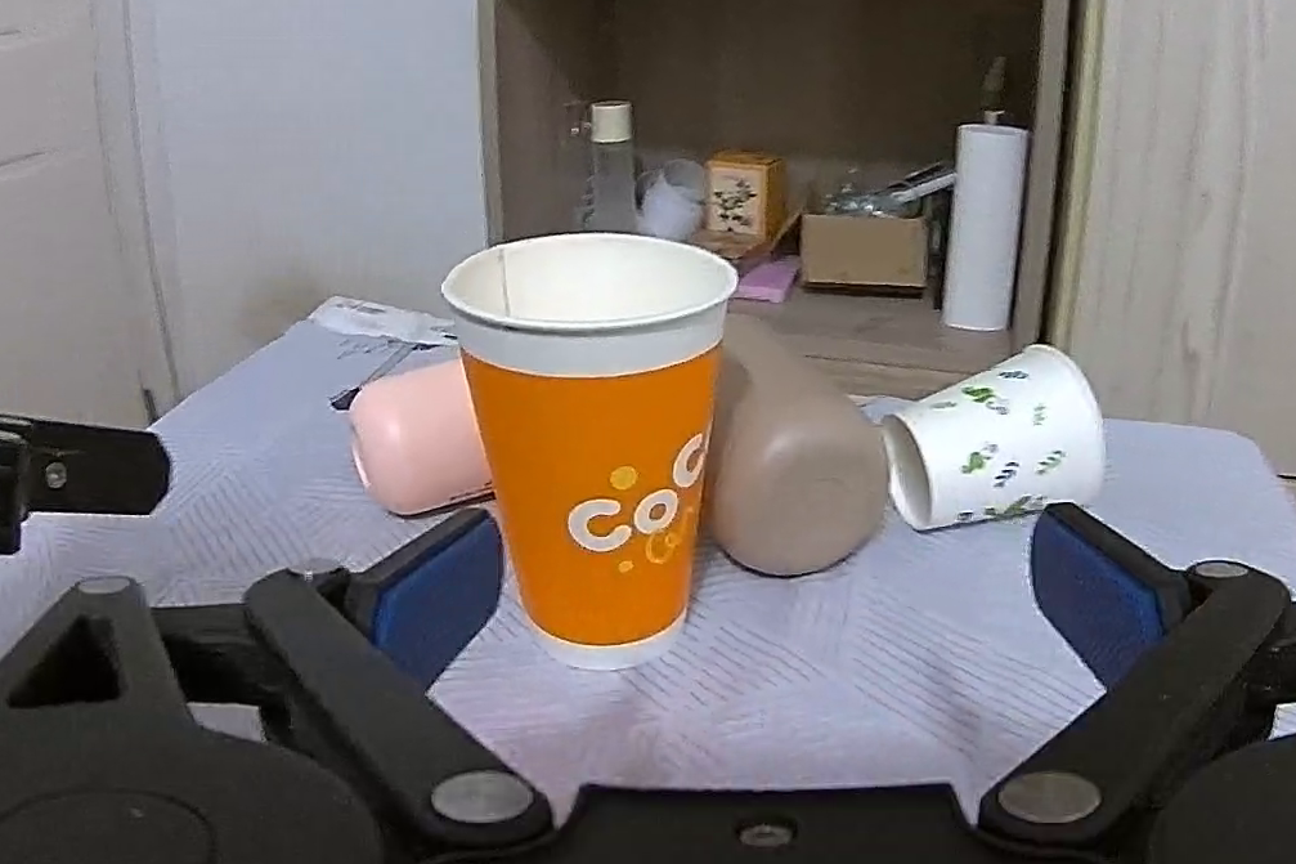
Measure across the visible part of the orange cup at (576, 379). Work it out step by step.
Real span ≈ 14.2 cm
Opposite edges: (540, 635), (597, 232)
Span in the image = √((597 - 540)² + (635 - 232)²) = 407 px
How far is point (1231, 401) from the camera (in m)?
0.68
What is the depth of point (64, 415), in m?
1.21
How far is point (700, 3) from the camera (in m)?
1.01
